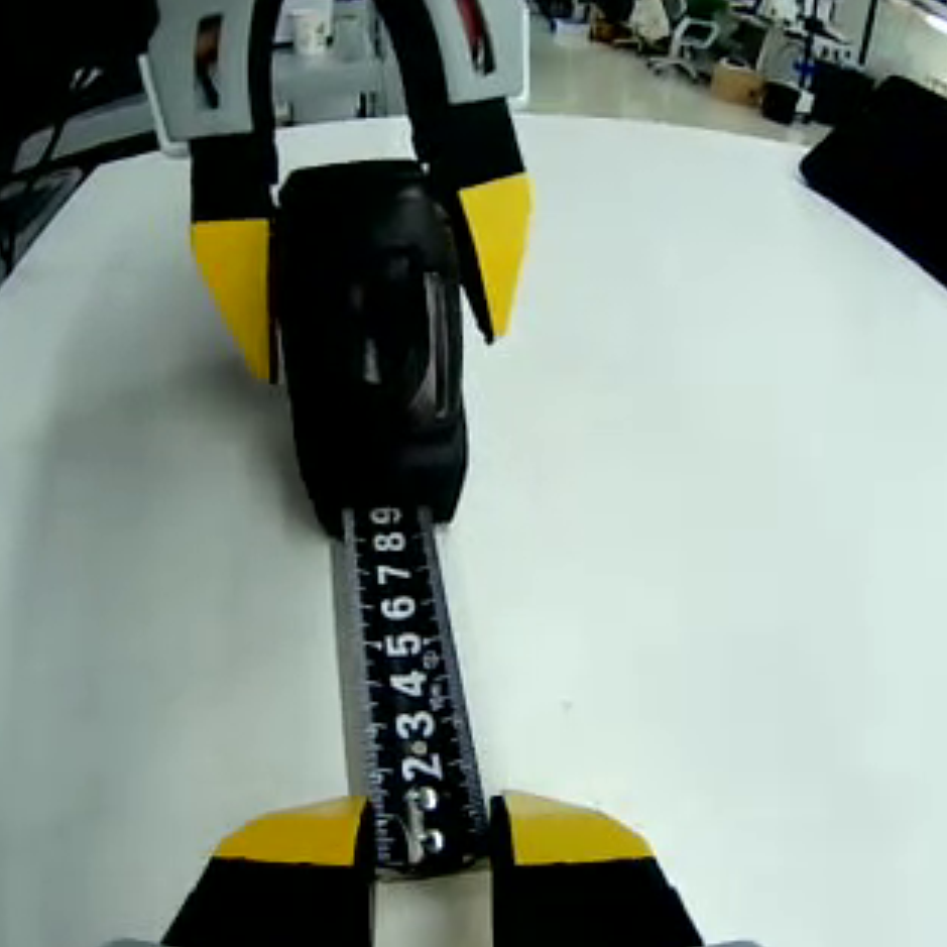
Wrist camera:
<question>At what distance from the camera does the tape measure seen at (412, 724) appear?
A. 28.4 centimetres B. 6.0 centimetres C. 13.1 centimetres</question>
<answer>C</answer>
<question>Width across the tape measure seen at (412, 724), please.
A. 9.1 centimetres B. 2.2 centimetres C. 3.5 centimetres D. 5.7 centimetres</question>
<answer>B</answer>
